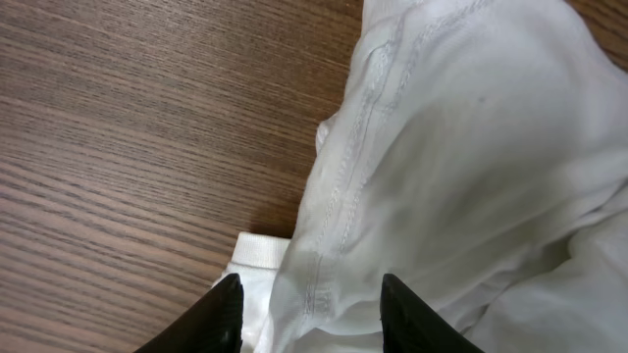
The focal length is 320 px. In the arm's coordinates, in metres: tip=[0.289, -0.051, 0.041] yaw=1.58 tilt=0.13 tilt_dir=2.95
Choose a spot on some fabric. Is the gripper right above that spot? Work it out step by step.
Fabric: pixel (465, 199)
Going straight down, the gripper lands at: (309, 227)
Offset right in the picture ≈ 0.068 m
Offset up in the picture ≈ 0.010 m
Picture right, in the arm's axes = (cos(yaw), sin(yaw)) = (cos(1.58), sin(1.58)) = (-0.009, 1.000)
Picture up, in the arm's axes = (-sin(yaw), cos(yaw)) = (-1.000, -0.009)
Move = offset right * picture right + offset up * picture up = 0.068 * (-0.009, 1.000) + 0.010 * (-1.000, -0.009) = (-0.011, 0.068) m
New position = tip + move = (0.289, -0.051) + (-0.011, 0.068) = (0.278, 0.017) m
Distance to move = sqrt((-0.011)^2 + 0.068^2) = 0.069 m
Lined up (within 0.02 m)? 0.069 >= 0.02, so no
